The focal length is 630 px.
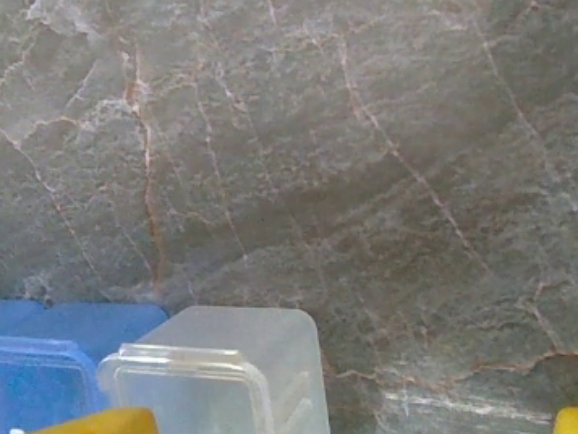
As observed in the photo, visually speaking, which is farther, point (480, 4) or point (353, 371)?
point (353, 371)

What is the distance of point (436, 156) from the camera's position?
9.1 centimetres

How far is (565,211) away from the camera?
8.6 cm

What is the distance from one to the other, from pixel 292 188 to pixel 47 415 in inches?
2.16

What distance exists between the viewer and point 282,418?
0.095 meters

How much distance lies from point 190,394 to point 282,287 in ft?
0.077

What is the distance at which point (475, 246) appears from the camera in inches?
3.64

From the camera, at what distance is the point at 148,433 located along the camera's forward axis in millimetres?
92

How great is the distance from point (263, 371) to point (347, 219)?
0.087ft

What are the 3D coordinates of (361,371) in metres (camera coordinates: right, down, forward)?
(0.012, 0.026, 0.106)

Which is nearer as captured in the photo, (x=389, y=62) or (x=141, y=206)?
(x=389, y=62)

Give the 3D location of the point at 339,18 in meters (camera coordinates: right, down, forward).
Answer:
(0.007, -0.029, 0.092)

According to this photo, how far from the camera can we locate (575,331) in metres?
0.089

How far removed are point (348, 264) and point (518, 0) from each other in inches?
1.85

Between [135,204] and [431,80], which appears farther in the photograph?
[135,204]

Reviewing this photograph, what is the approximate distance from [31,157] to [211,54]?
4.4cm

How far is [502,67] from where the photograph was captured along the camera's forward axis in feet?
0.276

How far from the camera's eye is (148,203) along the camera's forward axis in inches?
4.54

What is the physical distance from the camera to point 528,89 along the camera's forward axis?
84 millimetres

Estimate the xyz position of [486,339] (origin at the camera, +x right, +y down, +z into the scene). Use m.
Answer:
(0.031, 0.019, 0.096)
